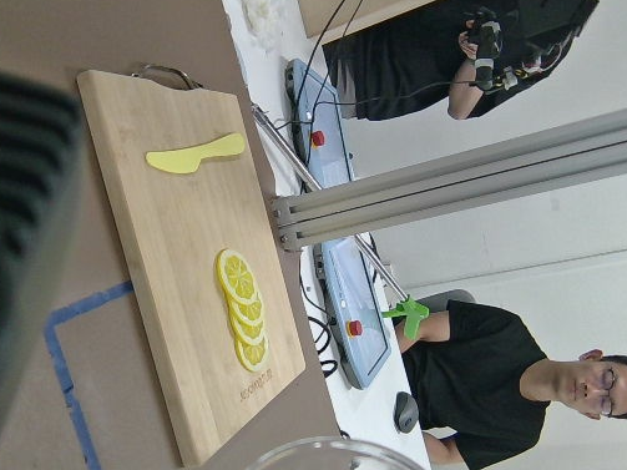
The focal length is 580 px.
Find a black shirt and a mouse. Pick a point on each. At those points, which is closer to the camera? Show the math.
Black shirt: pixel (464, 377), depth ~ 175.9 cm
Mouse: pixel (406, 410), depth ~ 132.3 cm
Depths: 132.3 < 175.9
Answer: mouse
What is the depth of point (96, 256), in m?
0.439
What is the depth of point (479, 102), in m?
1.594
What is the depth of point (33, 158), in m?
0.072
